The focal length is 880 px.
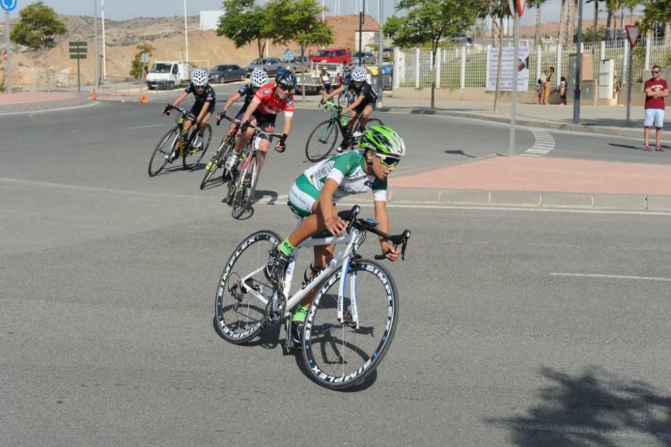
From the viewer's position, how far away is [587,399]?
5.18 metres

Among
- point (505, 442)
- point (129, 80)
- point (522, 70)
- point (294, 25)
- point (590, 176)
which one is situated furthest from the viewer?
point (129, 80)

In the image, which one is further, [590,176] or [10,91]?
[10,91]

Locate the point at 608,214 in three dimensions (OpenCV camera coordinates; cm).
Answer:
(364, -12, 1175)

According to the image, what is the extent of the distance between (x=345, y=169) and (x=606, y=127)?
897 inches

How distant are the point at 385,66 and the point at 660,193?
169 feet

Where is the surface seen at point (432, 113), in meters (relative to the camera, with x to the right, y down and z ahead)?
(3.98, -4.54, 36.25)

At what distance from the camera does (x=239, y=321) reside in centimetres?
623

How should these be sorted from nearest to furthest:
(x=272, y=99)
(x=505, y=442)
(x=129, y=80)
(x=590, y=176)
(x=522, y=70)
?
(x=505, y=442), (x=272, y=99), (x=590, y=176), (x=522, y=70), (x=129, y=80)

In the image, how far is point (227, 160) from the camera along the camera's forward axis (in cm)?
1220

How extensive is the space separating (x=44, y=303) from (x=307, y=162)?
1084 cm

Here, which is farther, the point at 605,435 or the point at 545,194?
the point at 545,194

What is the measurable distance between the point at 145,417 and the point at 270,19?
5032 centimetres

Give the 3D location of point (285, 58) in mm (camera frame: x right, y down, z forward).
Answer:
(-3623, -11939, 63938)

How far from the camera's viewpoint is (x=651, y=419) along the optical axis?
192 inches

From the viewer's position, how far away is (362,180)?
544cm

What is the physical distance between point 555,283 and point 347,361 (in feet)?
10.9

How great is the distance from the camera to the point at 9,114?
3153 centimetres

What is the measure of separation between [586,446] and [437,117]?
95.3 ft

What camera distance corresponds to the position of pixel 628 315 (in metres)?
7.02

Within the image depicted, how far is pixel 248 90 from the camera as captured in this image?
13797mm

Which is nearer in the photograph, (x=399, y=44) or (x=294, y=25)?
(x=399, y=44)

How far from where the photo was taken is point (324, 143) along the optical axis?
17891mm
